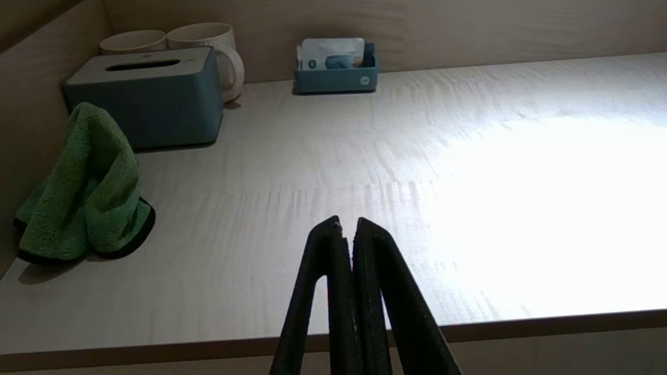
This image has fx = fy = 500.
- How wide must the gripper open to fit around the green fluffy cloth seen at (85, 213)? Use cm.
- Somewhere near 9.6 centimetres.
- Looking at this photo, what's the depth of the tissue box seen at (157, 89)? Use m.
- I'd say 0.552 metres.
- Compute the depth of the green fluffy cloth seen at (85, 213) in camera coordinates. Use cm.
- I'd estimate 43.6 centimetres.
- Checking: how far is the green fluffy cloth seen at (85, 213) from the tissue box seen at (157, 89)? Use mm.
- 190 millimetres
